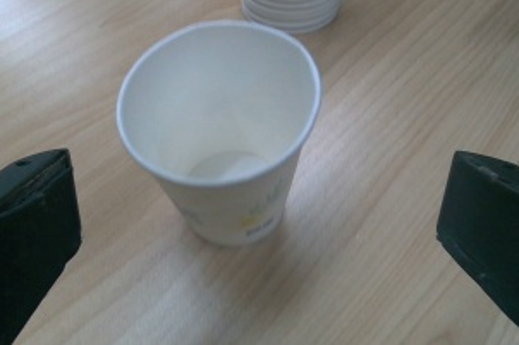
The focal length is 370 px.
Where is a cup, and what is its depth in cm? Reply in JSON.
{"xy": [224, 131], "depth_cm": 19.5}
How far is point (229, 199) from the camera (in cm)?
13.0
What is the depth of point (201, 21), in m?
0.277
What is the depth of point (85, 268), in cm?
18.1
